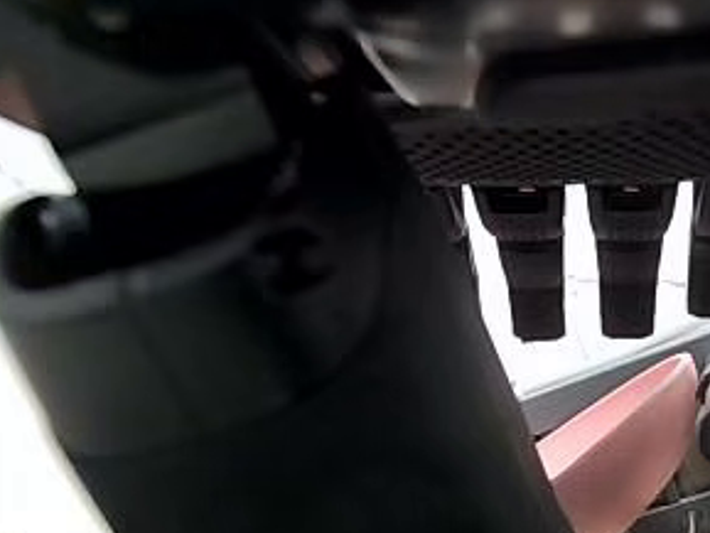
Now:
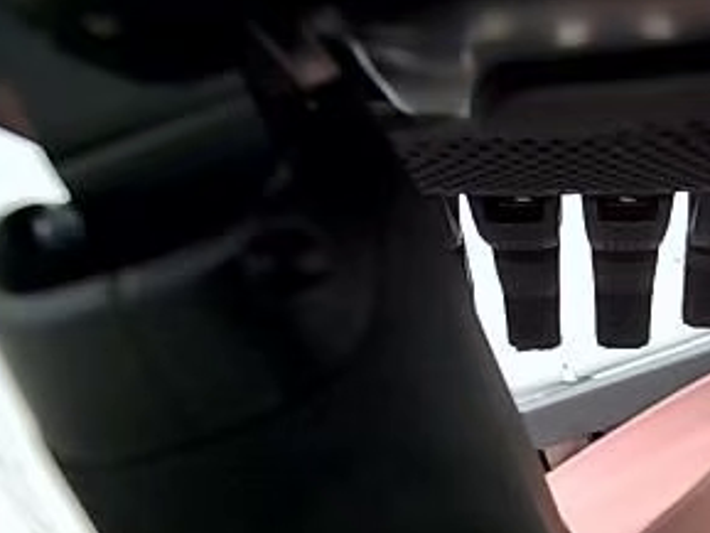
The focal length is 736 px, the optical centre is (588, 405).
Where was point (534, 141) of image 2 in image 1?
on the gripper
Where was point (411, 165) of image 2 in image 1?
on the gripper
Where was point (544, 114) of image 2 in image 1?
on the gripper
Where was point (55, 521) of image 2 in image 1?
out of view
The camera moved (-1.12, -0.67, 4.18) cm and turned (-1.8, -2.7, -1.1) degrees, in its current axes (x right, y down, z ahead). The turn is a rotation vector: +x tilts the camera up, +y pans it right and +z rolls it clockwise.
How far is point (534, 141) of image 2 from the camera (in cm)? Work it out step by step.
In image 1: it moves with the camera, so can't triangulate
Depth by eye ~ 6.8 cm
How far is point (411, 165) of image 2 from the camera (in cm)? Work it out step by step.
In image 1: it moves with the camera, so can't triangulate
Depth by eye ~ 6.9 cm
